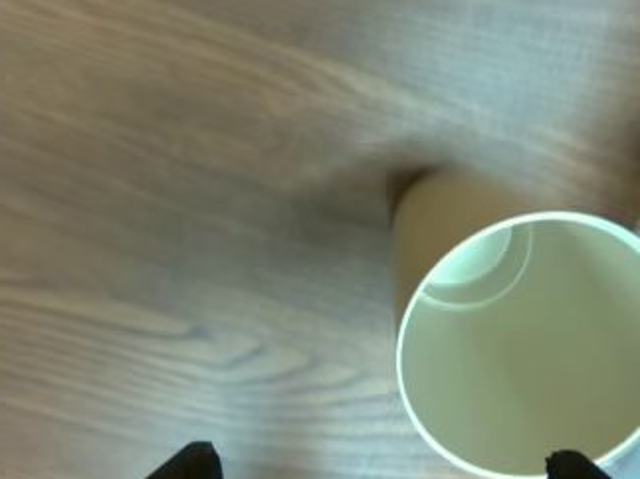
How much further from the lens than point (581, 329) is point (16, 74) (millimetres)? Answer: 92 mm
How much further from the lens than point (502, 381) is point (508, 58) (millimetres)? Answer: 72 mm
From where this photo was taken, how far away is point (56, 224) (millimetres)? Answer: 365 mm
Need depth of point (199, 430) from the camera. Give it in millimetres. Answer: 392 mm
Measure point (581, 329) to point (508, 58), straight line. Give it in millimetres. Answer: 153 mm
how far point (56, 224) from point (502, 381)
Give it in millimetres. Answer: 250 mm
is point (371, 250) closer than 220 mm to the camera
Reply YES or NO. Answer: NO
